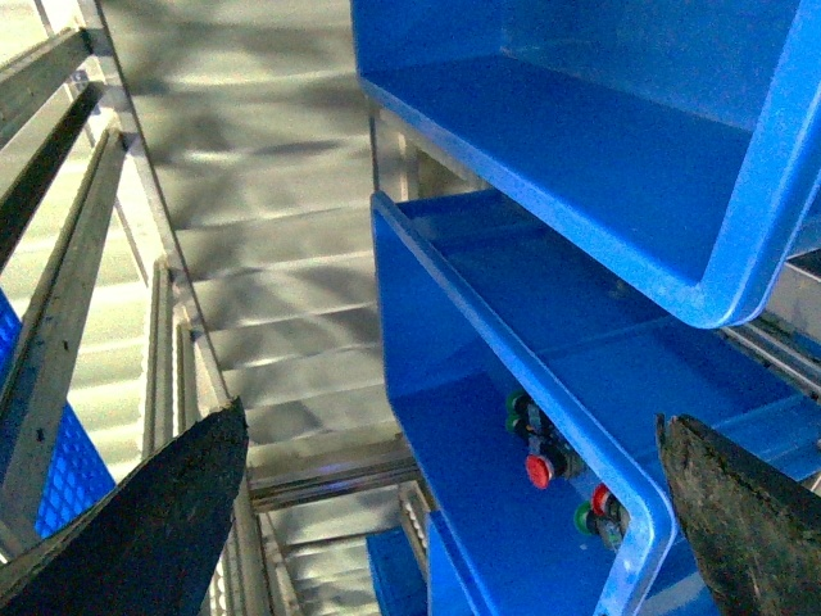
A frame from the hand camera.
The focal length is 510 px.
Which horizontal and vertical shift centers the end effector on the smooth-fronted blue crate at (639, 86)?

Right 17.6cm / up 2.4cm.

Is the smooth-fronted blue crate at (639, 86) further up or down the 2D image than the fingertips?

Up.

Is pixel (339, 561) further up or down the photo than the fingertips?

Down.

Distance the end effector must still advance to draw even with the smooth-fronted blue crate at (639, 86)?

37.1cm.

